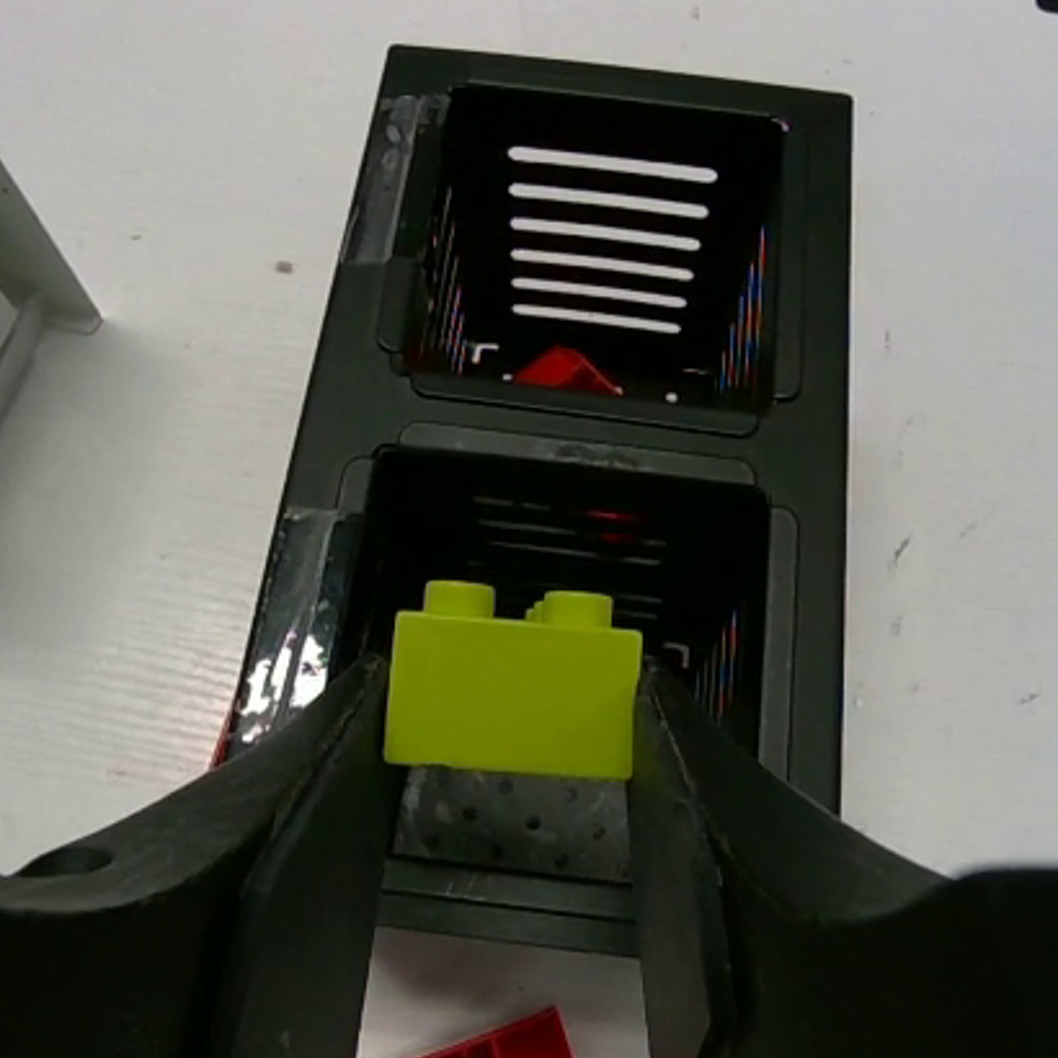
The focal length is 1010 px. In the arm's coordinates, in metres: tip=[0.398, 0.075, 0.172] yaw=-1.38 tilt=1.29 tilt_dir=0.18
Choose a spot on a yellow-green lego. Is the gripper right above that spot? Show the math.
Yellow-green lego: at (530, 695)
Going straight down, the gripper lands at: (512, 682)
Gap right in the picture ~ 0.003 m
Gap up in the picture ~ -0.008 m
Picture right, in the arm's axes = (cos(yaw), sin(yaw)) = (cos(-1.38), sin(-1.38)) = (0.190, -0.982)
Picture up, in the arm's axes = (-sin(yaw), cos(yaw)) = (0.982, 0.190)
Move = gap right * picture right + gap up * picture up = 0.003 * (0.190, -0.982) + (-0.008) * (0.982, 0.190) = (-0.007, -0.004) m
Target = tip + move = (0.398, 0.075) + (-0.007, -0.004) = (0.391, 0.071) m
Distance to move = sqrt((-0.007)**2 + (-0.004)**2) = 0.008 m
Lined up (within 0.02 m)? 0.008 < 0.02, so yes
